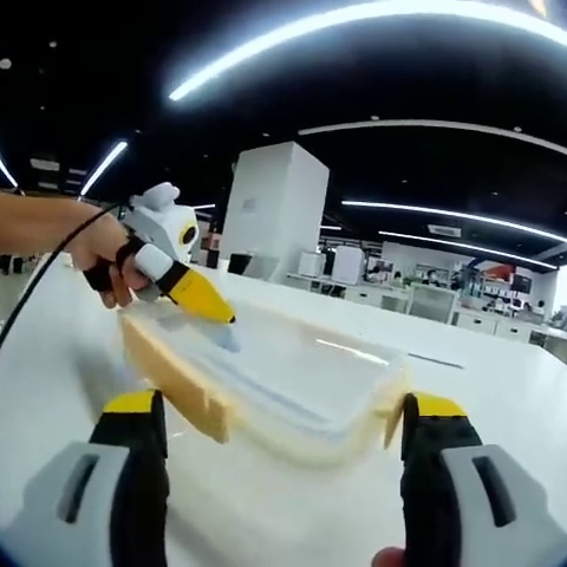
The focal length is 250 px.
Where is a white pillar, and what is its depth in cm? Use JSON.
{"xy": [275, 207], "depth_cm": 310.1}
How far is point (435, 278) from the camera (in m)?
4.971
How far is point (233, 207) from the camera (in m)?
3.546
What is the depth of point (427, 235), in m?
4.896
